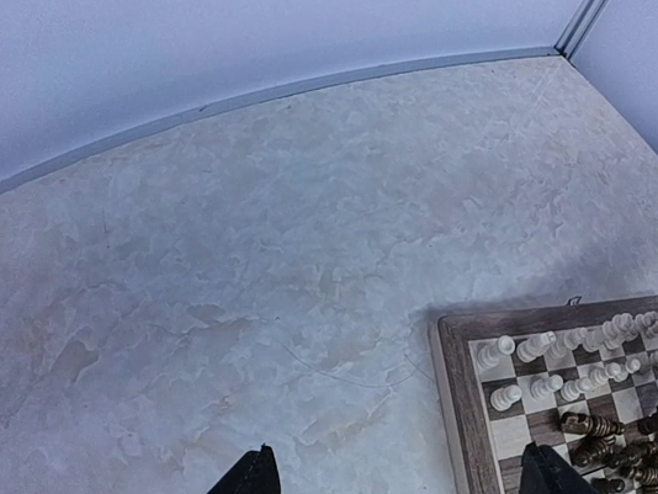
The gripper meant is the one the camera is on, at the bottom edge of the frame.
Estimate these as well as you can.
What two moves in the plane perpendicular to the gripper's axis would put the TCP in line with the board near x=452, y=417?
right 4.2 centimeters and down 14.4 centimeters
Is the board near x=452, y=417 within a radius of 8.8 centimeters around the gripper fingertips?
no
